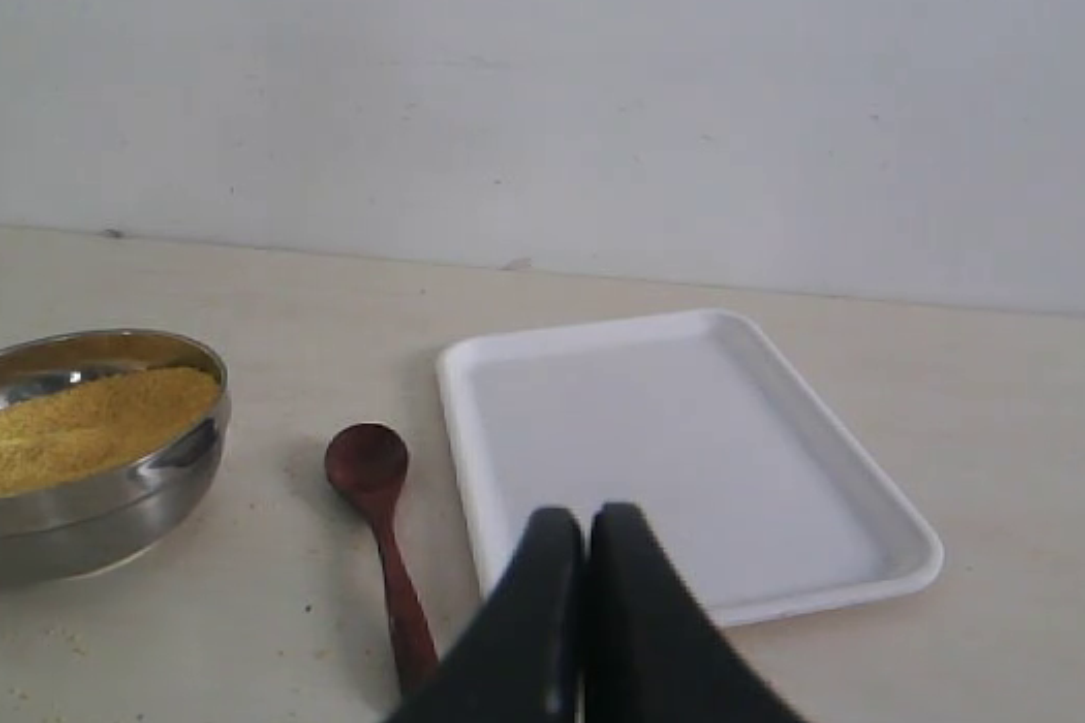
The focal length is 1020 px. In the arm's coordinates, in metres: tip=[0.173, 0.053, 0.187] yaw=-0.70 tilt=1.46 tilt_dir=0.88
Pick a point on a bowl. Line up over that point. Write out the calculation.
Bowl: at (71, 529)
Spot straight below the gripper: below the picture
Error right in the picture ≈ -0.207 m
Error up in the picture ≈ 0.229 m
Picture right, in the arm's axes = (cos(yaw), sin(yaw)) = (cos(-0.70), sin(-0.70)) = (0.765, -0.644)
Picture up, in the arm's axes = (-sin(yaw), cos(yaw)) = (0.644, 0.765)
Move = error right × picture right + error up × picture up = -0.207 × (0.765, -0.644) + 0.229 × (0.644, 0.765) = (-0.011, 0.308) m
Target = tip + move = (0.173, 0.053) + (-0.011, 0.308) = (0.162, 0.361) m
Distance to move = √((-0.011)² + 0.308²) = 0.308 m
Already lined up (within 0.02 m)? 0.308 ≥ 0.02, so no
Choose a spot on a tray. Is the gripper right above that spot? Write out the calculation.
Tray: at (683, 416)
Spot straight below the gripper: below the picture
Error right in the picture ≈ 0.046 m
Error up in the picture ≈ 0.379 m
Picture right, in the arm's axes = (cos(yaw), sin(yaw)) = (cos(-0.70), sin(-0.70)) = (0.765, -0.644)
Picture up, in the arm's axes = (-sin(yaw), cos(yaw)) = (0.644, 0.765)
Move = error right × picture right + error up × picture up = 0.046 × (0.765, -0.644) + 0.379 × (0.644, 0.765) = (0.279, 0.260) m
Target = tip + move = (0.173, 0.053) + (0.279, 0.260) = (0.452, 0.313) m
Distance to move = √(0.279² + 0.260²) = 0.381 m
Lined up (within 0.02 m)? 0.381 ≥ 0.02, so no
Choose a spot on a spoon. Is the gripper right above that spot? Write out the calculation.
Spoon: at (364, 457)
Spot straight below the gripper: below the picture
Error right in the picture ≈ -0.116 m
Error up in the picture ≈ 0.324 m
Picture right, in the arm's axes = (cos(yaw), sin(yaw)) = (cos(-0.70), sin(-0.70)) = (0.765, -0.644)
Picture up, in the arm's axes = (-sin(yaw), cos(yaw)) = (0.644, 0.765)
Move = error right × picture right + error up × picture up = -0.116 × (0.765, -0.644) + 0.324 × (0.644, 0.765) = (0.120, 0.323) m
Target = tip + move = (0.173, 0.053) + (0.120, 0.323) = (0.293, 0.376) m
Distance to move = √(0.120² + 0.323²) = 0.345 m
Lined up (within 0.02 m)? 0.345 ≥ 0.02, so no
